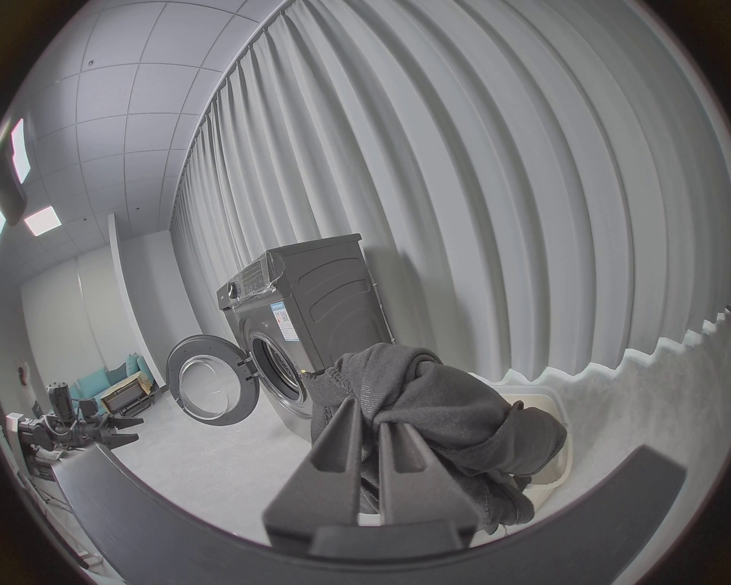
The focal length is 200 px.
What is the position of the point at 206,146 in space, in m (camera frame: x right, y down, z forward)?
(-1.694, -1.537, 1.430)

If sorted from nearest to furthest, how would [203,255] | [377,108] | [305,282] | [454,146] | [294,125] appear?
[305,282] < [454,146] < [377,108] < [294,125] < [203,255]

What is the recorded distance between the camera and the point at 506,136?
49.7 cm

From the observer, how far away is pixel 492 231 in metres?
0.66

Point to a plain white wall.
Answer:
(68, 320)

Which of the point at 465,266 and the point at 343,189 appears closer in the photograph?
the point at 465,266

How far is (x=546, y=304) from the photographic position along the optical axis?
0.61m

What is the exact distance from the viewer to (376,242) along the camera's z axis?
89.2cm

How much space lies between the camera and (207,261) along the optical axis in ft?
6.77

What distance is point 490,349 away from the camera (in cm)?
76.3

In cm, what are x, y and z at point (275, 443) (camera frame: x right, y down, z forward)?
(-49.1, 82.3, 84.8)

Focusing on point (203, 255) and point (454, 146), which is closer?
point (454, 146)

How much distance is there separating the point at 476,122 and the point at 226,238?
78.08 inches

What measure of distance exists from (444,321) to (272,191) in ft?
4.21

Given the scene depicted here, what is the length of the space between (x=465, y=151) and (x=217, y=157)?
2.02 metres

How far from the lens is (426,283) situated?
0.82 metres

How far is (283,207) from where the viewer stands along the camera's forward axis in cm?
115.8

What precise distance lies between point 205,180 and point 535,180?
2.68 metres
